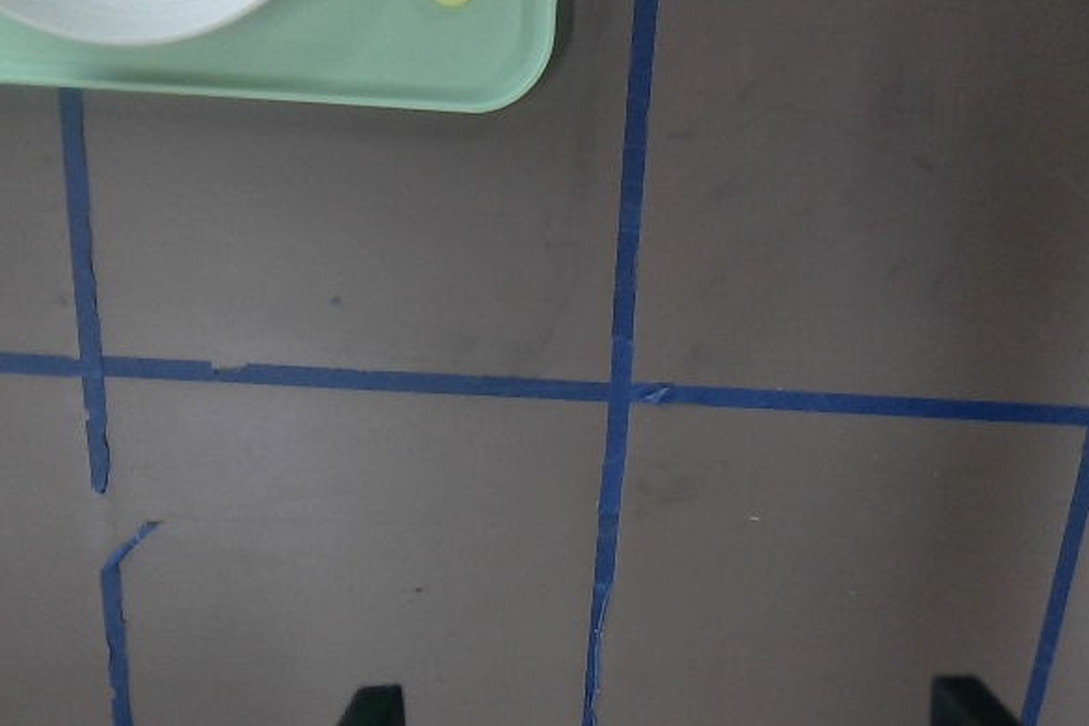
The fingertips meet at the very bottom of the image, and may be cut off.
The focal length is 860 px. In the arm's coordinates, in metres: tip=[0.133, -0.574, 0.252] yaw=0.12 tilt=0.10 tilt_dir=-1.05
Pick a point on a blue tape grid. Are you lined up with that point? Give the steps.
Blue tape grid: pixel (93, 368)
Spot straight below the gripper: (604, 406)
Error right in the image ≈ -0.235 m
Error up in the image ≈ 0.026 m
Image right, in the arm's axes = (cos(yaw), sin(yaw)) = (cos(0.12), sin(0.12)) = (0.993, 0.120)
Image up, in the arm's axes = (-sin(yaw), cos(yaw)) = (-0.120, 0.993)
Move = error right × image right + error up × image up = -0.235 × (0.993, 0.120) + 0.026 × (-0.120, 0.993) = (-0.236, -0.002) m
Target = tip + move = (0.133, -0.574) + (-0.236, -0.002) = (-0.103, -0.576) m
Length of the move = √((-0.236)² + (-0.002)²) = 0.236 m
Lined up (within 0.02 m)? 0.236 ≥ 0.02, so no
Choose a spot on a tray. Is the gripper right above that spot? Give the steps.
Tray: pixel (354, 34)
Spot straight below the gripper: (604, 406)
Error right in the image ≈ -0.101 m
Error up in the image ≈ 0.166 m
Image right, in the arm's axes = (cos(yaw), sin(yaw)) = (cos(0.12), sin(0.12)) = (0.993, 0.120)
Image up, in the arm's axes = (-sin(yaw), cos(yaw)) = (-0.120, 0.993)
Move = error right × image right + error up × image up = -0.101 × (0.993, 0.120) + 0.166 × (-0.120, 0.993) = (-0.120, 0.153) m
Target = tip + move = (0.133, -0.574) + (-0.120, 0.153) = (0.013, -0.421) m
Length of the move = √((-0.120)² + 0.153²) = 0.194 m
Lined up (within 0.02 m)? 0.194 ≥ 0.02, so no
